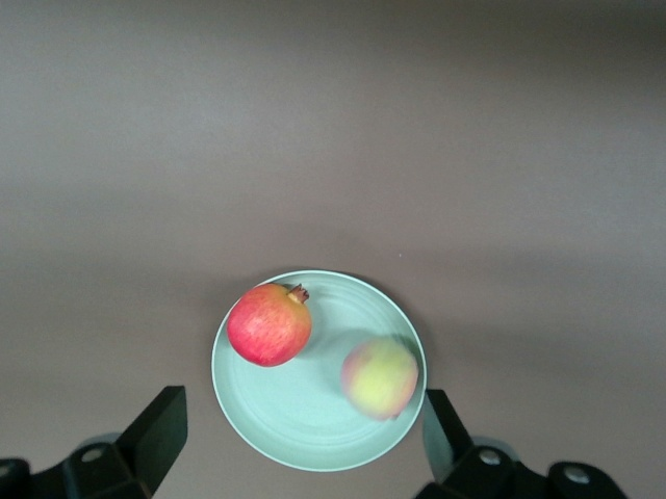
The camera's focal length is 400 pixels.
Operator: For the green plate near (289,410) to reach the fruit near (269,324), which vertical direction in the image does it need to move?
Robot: Up
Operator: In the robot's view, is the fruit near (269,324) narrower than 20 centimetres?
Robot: Yes
